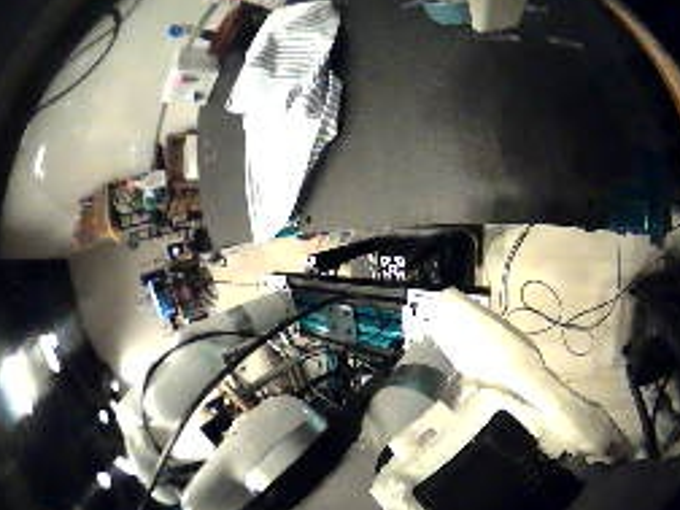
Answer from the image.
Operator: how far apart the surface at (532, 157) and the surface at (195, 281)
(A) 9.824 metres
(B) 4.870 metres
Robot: (B) 4.870 metres
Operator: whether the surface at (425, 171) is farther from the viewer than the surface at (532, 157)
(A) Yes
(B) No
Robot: (A) Yes
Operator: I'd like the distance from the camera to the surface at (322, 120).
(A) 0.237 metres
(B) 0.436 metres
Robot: (A) 0.237 metres
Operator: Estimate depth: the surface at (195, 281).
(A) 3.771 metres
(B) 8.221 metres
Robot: (A) 3.771 metres
